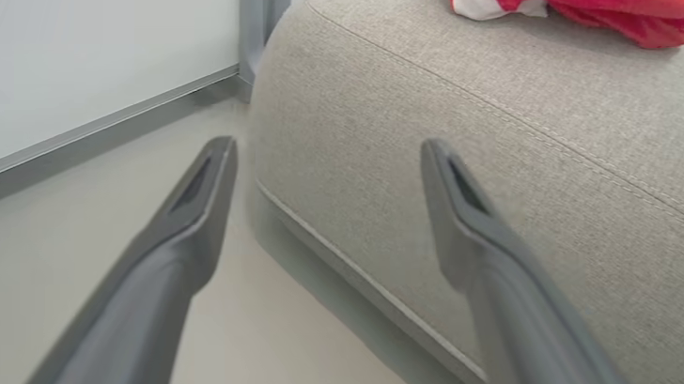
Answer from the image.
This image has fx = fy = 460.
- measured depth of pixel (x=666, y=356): 30 centimetres
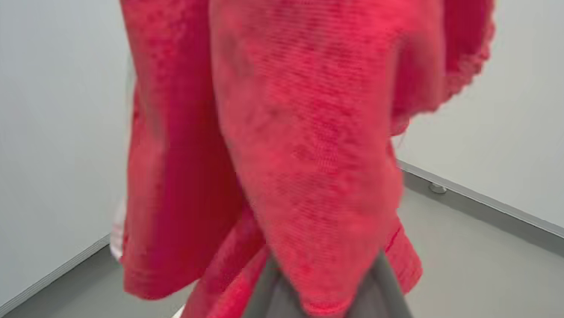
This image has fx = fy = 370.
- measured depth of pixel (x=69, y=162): 53 centimetres
